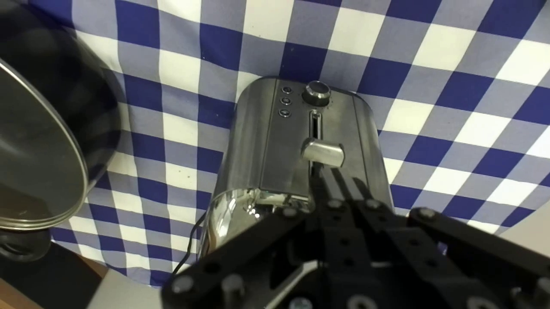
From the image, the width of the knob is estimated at 2.6 cm.
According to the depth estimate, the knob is 29.1 cm from the camera.
